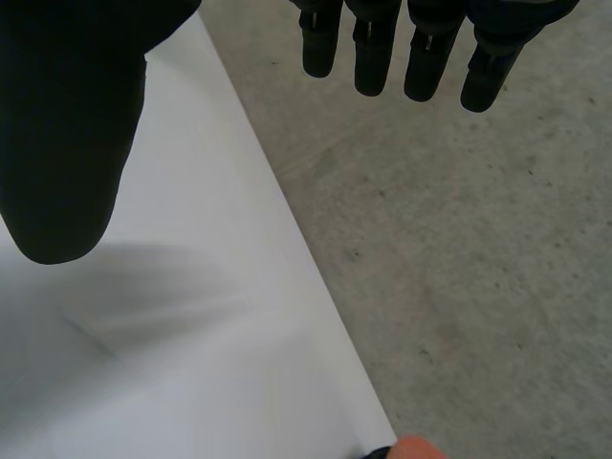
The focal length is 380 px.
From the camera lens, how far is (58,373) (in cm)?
19.4

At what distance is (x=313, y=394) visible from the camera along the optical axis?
0.433 meters

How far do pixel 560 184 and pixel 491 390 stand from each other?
34.6 centimetres

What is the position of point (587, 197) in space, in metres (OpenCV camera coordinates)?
(0.437, -0.044, 0.572)

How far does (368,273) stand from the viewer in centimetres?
67.8

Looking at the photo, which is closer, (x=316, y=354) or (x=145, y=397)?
(x=145, y=397)

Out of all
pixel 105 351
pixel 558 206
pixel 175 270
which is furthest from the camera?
pixel 558 206

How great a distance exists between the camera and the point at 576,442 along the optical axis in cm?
55.7

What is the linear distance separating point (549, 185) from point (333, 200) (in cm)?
35.3

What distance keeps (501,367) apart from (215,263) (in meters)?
0.496

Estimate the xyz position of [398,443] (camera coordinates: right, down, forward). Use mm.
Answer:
(95, 216, 372)

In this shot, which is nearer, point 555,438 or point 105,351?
point 105,351

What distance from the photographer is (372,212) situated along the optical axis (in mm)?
682

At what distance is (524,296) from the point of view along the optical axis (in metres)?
0.592

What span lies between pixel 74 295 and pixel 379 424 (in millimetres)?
523

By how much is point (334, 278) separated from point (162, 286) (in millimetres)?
438

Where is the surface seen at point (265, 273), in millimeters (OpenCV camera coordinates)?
(-47, 60, 477)

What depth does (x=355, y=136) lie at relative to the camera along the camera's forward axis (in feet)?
2.300

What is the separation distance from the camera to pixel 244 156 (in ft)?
2.074

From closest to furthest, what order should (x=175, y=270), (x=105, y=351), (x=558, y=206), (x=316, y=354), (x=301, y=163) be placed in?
(x=105, y=351)
(x=175, y=270)
(x=316, y=354)
(x=558, y=206)
(x=301, y=163)

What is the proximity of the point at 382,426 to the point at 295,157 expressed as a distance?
0.499 metres

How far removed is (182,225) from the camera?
36.2cm

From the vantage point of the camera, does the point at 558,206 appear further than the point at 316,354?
Yes
